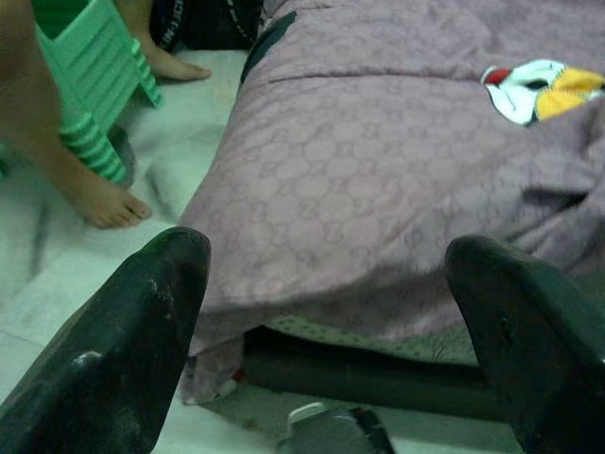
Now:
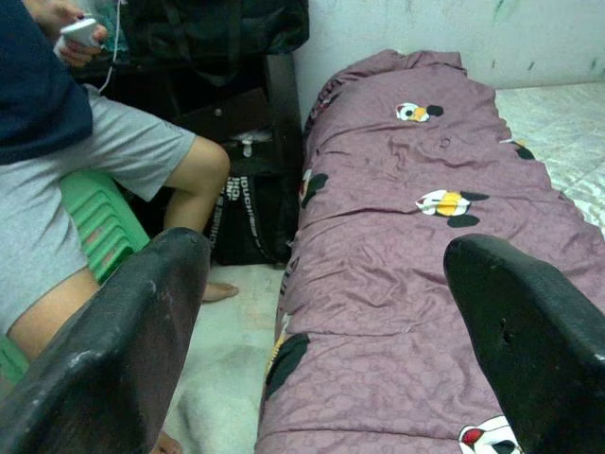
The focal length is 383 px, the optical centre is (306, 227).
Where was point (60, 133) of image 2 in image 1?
out of view
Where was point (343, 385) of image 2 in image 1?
[340, 42]
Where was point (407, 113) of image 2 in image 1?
out of view
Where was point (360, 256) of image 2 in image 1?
out of view
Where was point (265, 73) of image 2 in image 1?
out of view
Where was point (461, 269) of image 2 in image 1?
on the gripper
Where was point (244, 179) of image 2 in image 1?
out of view
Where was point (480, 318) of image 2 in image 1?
on the gripper
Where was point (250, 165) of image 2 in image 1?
out of view
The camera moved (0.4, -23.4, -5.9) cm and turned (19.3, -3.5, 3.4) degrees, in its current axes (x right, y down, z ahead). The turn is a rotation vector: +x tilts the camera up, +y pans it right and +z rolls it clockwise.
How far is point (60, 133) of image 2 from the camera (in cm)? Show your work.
Match in image 1: out of view, so can't triangulate
Estimated depth ≈ 68.0 cm
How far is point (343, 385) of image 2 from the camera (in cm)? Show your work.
Match in image 1: (340, 42)
Lens distortion: small
Without the rotation = (340, 42) rotated by (-19.3, 3.5, -3.4) degrees = (353, 181)
Disparity in y = 181 − 385 = -204 px
Pixels from centre = 181 − 227 = -46 px
Depth = (focal length × move down − pixels from centre × move ahead) / disparity = (383 × (-23.4) − (-46) × (-5.9)) / (-204) = (-8962.2 − 271.4) / (-204) = -9233.6 / (-204) = 45.3 cm
